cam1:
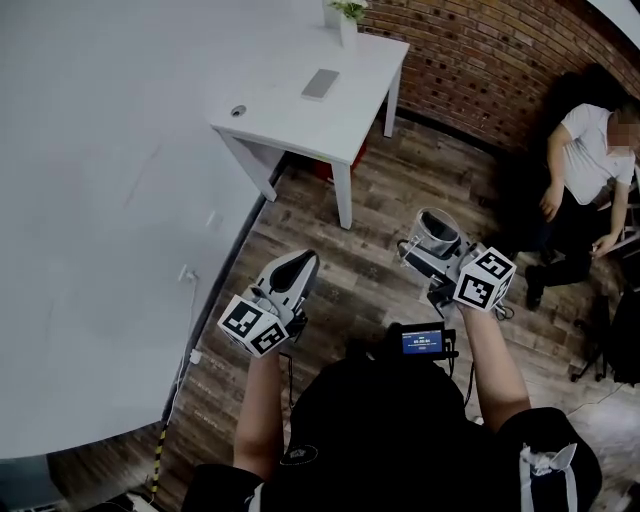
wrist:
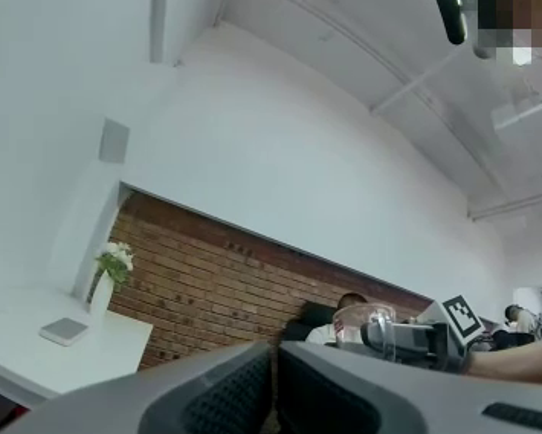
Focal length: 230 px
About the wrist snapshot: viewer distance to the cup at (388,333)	0.20 m.
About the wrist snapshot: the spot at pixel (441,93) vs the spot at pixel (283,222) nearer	The spot at pixel (283,222).
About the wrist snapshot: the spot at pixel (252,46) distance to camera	1.69 m.
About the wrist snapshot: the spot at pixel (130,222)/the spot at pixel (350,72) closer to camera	The spot at pixel (130,222).
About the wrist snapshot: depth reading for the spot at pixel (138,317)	1.12 m.
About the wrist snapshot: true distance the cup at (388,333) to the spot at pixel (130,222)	1.39 m.
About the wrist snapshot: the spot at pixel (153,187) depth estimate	1.20 m.
